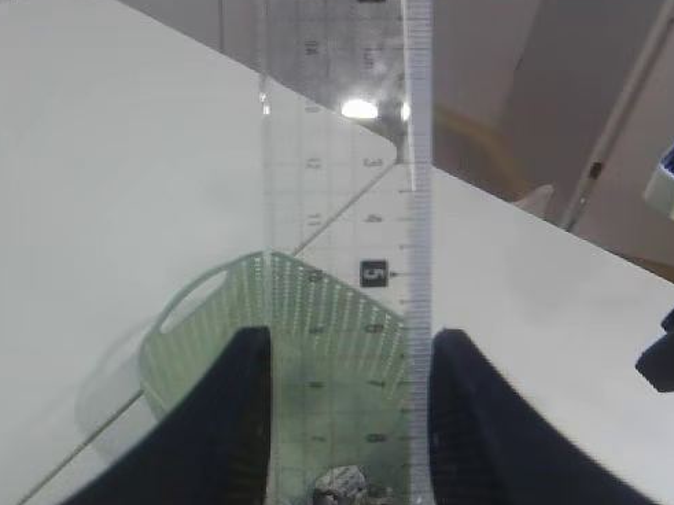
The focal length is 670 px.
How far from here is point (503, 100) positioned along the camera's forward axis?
1805 millimetres

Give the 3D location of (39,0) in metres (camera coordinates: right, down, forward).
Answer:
(-0.439, -0.372, 0.981)

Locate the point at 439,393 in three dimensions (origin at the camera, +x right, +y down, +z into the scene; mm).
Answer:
(16, 22, 106)

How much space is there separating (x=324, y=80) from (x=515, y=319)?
22.11 inches

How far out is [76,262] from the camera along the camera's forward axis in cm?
64.6

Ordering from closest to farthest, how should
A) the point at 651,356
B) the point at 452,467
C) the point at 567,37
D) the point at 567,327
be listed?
1. the point at 452,467
2. the point at 651,356
3. the point at 567,327
4. the point at 567,37

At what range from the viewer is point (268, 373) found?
109 millimetres

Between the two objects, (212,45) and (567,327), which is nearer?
(567,327)

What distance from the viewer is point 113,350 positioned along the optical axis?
584 mm

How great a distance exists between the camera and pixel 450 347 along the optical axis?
109 mm

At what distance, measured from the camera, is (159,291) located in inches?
24.86

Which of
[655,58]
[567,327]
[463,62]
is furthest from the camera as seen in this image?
[463,62]

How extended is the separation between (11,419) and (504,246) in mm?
475

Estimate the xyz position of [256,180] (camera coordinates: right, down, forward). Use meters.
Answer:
(-0.090, -0.080, 0.746)

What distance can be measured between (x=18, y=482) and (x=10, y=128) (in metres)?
0.44

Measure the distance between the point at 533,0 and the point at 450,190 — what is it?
1.07 m

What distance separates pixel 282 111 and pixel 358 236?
0.080 ft

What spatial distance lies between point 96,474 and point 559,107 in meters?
1.47

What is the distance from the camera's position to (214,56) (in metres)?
0.92

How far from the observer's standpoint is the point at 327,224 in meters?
0.11

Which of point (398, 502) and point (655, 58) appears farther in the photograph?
point (655, 58)

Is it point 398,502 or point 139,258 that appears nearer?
point 398,502

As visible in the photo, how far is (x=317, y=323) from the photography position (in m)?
0.12
